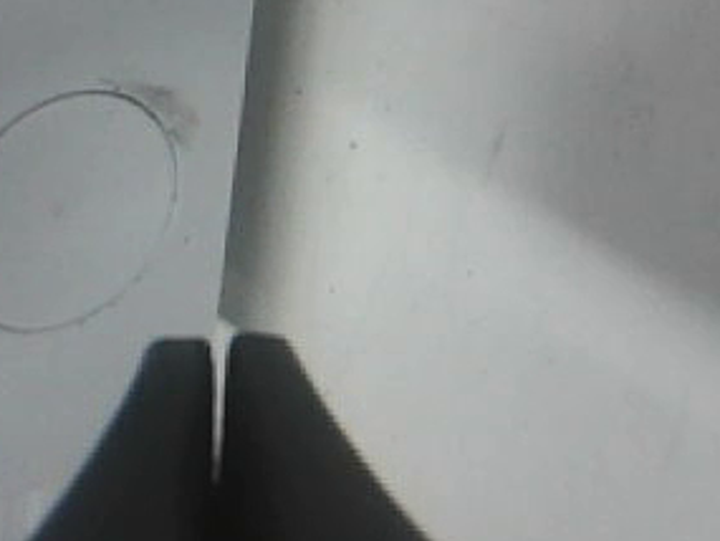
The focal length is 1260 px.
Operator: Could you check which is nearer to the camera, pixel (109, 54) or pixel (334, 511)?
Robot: pixel (334, 511)
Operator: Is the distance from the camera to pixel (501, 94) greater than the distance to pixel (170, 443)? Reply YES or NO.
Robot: YES
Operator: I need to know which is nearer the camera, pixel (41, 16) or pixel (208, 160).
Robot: pixel (41, 16)
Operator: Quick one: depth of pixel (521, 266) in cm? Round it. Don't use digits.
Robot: seventeen centimetres
